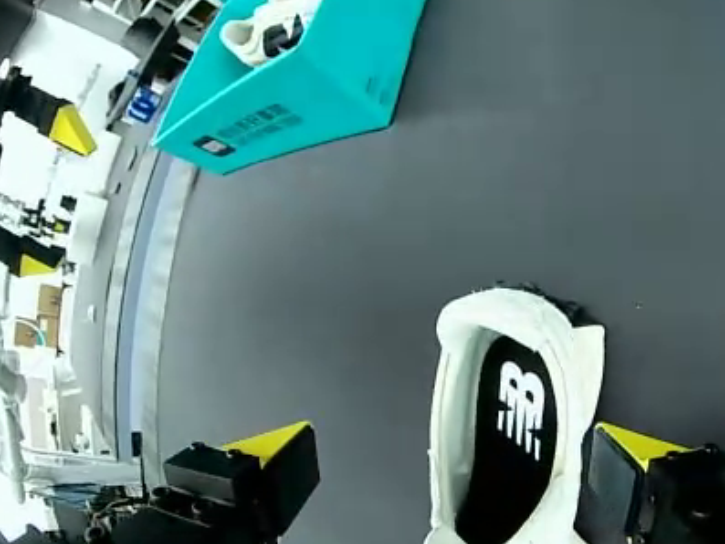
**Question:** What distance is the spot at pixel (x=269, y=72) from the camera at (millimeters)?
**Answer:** About 309 mm

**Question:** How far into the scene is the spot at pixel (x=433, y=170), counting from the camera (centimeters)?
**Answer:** About 33.2 cm

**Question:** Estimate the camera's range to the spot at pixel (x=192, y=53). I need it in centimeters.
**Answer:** About 304.9 cm

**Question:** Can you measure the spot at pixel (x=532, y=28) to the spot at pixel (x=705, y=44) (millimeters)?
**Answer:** About 171 mm

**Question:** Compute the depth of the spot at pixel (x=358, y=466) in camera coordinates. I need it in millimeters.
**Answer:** About 319 mm

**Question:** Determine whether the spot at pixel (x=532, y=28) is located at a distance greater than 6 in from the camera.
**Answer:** Yep

